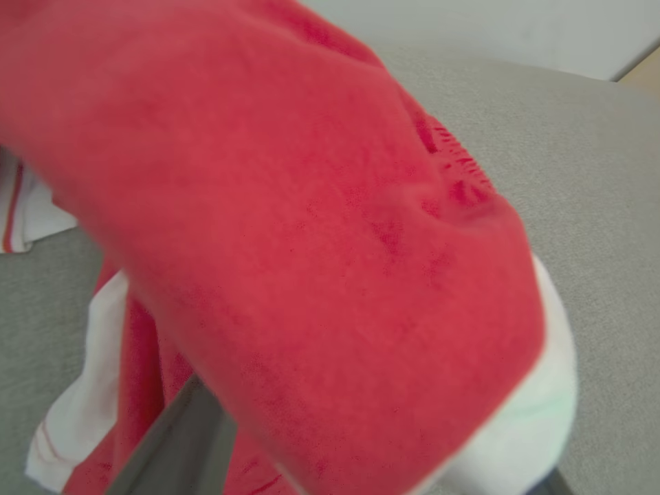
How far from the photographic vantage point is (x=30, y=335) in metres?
0.14

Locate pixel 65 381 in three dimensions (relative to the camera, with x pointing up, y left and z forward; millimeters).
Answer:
(-53, 104, 131)

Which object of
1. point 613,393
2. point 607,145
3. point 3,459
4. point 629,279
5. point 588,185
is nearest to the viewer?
point 3,459

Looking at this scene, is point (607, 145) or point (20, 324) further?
point (607, 145)

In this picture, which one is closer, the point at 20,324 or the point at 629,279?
the point at 20,324

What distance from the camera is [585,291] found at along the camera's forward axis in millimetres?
198

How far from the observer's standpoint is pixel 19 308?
142mm

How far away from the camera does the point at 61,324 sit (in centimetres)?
13.9

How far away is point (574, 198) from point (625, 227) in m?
0.05

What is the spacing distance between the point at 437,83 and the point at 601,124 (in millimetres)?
194

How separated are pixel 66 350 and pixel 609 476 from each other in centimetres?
25.9

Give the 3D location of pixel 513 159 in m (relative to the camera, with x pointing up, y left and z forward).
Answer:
(0.064, -0.135, 0.242)

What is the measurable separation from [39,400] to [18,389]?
0.036 ft

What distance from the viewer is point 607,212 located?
24.3cm

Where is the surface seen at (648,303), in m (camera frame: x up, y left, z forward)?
(-0.038, -0.219, 0.209)

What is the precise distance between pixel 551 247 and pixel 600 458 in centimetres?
12.3

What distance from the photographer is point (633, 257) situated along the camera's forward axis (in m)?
0.23

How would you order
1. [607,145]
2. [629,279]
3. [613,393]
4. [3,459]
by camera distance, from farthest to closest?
[607,145] → [629,279] → [613,393] → [3,459]

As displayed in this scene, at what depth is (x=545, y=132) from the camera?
277mm

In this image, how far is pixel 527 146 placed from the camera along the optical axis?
25.6cm

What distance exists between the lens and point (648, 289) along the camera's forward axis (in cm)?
21.5

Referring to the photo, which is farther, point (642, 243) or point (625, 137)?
point (625, 137)

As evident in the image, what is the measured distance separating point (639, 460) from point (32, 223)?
32.6 centimetres
